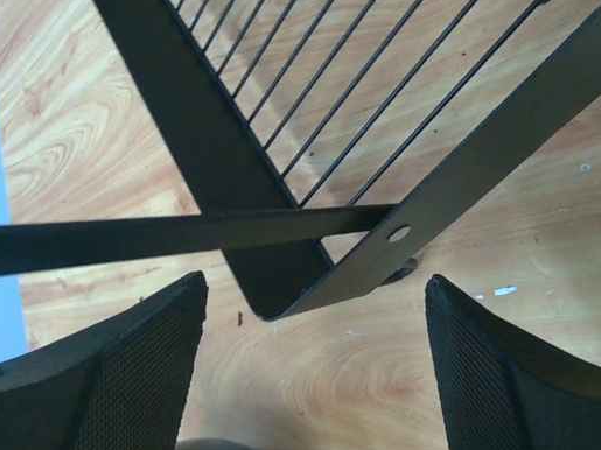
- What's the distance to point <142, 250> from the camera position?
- ~9.7cm.
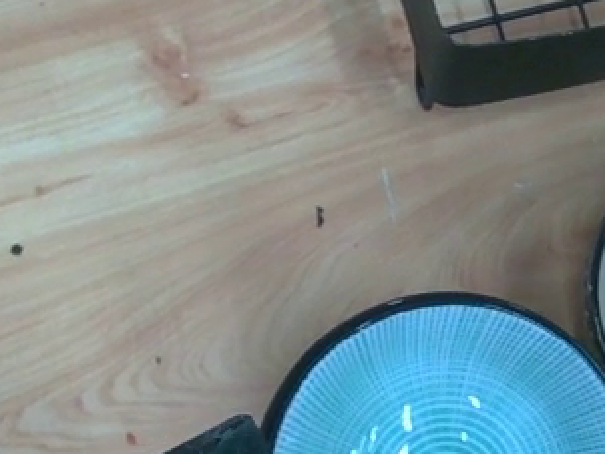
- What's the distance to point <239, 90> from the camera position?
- ~36.6cm.
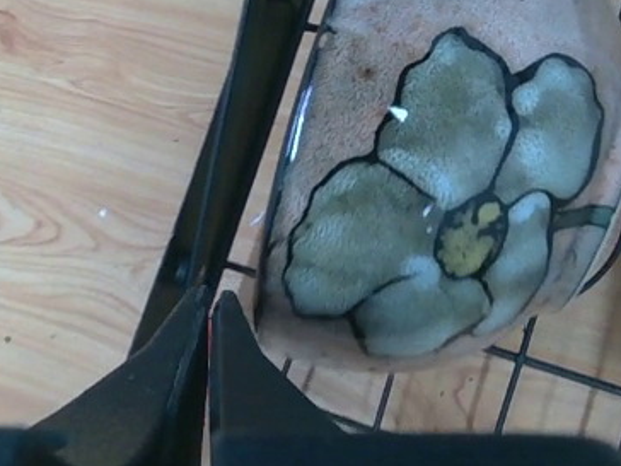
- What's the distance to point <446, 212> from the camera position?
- ~13.9cm.
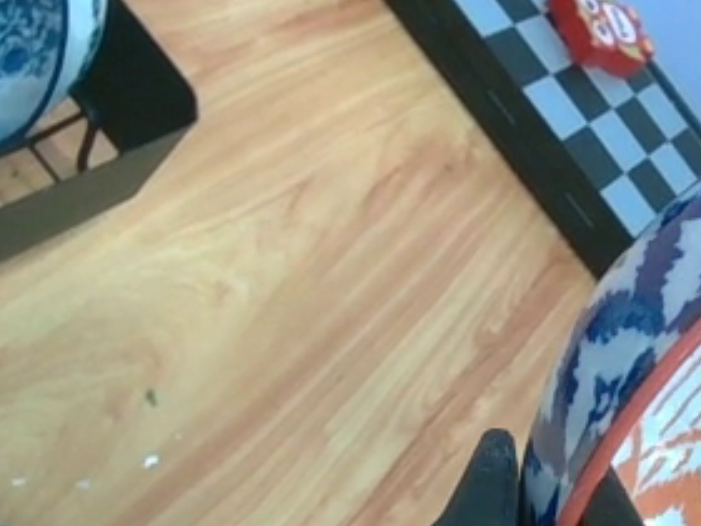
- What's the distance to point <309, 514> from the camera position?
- ~42.6cm.
